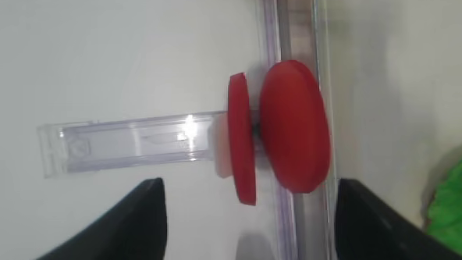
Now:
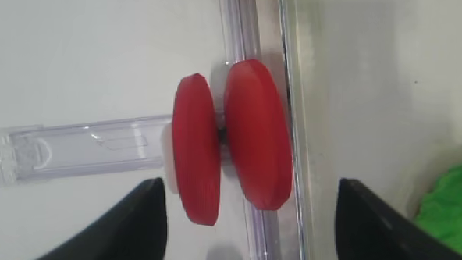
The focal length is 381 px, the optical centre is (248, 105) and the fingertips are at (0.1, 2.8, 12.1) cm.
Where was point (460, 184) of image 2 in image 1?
out of view
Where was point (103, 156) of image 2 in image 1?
[148, 149]
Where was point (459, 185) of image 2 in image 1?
out of view
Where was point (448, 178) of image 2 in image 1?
[460, 168]
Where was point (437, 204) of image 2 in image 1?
[450, 192]
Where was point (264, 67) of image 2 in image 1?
[304, 66]
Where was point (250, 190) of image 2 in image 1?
[287, 176]
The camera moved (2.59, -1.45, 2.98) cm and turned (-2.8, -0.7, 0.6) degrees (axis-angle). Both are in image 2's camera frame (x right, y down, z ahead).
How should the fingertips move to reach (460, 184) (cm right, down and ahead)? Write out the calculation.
In image 1: out of view, so can't triangulate
Depth by eye ≈ 22.5 cm
Right of the camera ≈ 12.3 cm
Down from the camera ≈ 4.6 cm
From the fingertips = (right, down, depth) − fingertips = (12.3, 4.6, 22.5) − (0.1, 2.8, 12.1) = (12.2, 1.8, 10.4) cm
Between the fingers? no
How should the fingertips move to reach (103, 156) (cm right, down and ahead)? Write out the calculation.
In image 1: (148, 149)
Lens distortion: small
With the camera's turn undone = (148, 149) rotated by (2.8, 0.7, -0.6) degrees = (154, 131)
Shift in x = 154 − 103 = 51 px
Pixels from centre = 154 − 248 = -94 px
Depth = (focal length × move right − pixels from centre × move ahead) / shift = (381 × 2.59 − (-94) × 2.98) / 51 = (986.79 − (-280.12)) / 51 = 1266.91 / 51 = 24.8 cm
Right of the camera = (x − centre x) × depth / focal length = (103 − 248) × 24.8 / 381 = -9.4 cm
Down from the camera = (y − centre y) × depth / focal length = (156 − 105) × 24.8 / 381 = 3.3 cm
From the fingertips = (right, down, depth) − fingertips = (-9.4, 3.3, 24.8) − (0.1, 2.8, 12.1) = (-9.5, 0.5, 12.7) cm
Between the fingers? no
